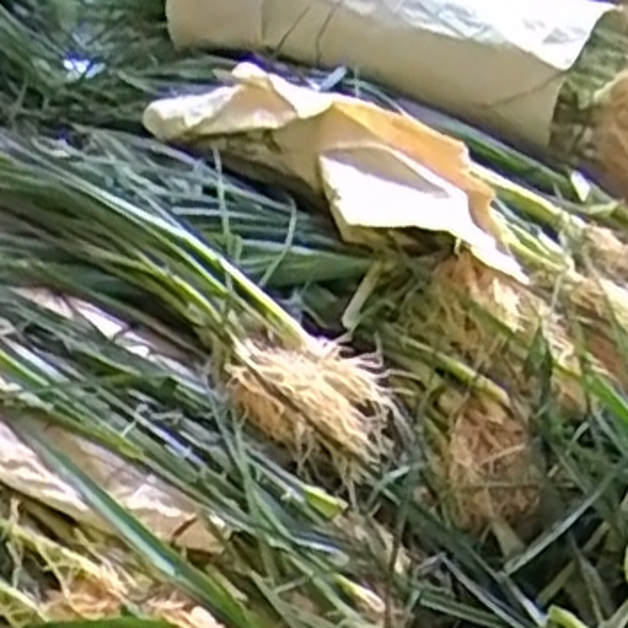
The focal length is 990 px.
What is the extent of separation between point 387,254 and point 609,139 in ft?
1.163

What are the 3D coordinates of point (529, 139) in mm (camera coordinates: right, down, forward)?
(256, -207, 1171)

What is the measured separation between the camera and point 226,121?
3.428 ft

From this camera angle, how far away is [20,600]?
651 millimetres

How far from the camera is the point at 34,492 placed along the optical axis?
69.2 cm

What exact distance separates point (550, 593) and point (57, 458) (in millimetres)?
378

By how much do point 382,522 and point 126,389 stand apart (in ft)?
0.717

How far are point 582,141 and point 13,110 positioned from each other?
2.628 ft

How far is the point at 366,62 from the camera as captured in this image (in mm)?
1254

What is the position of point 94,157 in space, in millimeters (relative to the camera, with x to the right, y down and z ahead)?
(-227, -162, 1063)

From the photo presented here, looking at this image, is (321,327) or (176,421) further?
(321,327)

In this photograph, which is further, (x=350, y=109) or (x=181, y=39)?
(x=181, y=39)

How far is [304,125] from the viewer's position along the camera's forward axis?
933 mm

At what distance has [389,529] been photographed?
0.744 metres

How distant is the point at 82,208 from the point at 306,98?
9.22 inches

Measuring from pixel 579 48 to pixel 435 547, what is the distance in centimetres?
60.3

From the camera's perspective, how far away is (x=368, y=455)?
75.9 cm

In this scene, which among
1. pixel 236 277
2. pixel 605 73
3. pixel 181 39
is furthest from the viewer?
pixel 181 39

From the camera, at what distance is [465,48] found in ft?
3.707

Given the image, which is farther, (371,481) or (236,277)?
(236,277)

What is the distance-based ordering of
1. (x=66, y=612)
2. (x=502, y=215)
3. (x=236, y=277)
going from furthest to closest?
(x=502, y=215)
(x=236, y=277)
(x=66, y=612)

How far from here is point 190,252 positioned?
0.858m

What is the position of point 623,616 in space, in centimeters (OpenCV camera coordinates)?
(22.5, 21.9, 69.2)
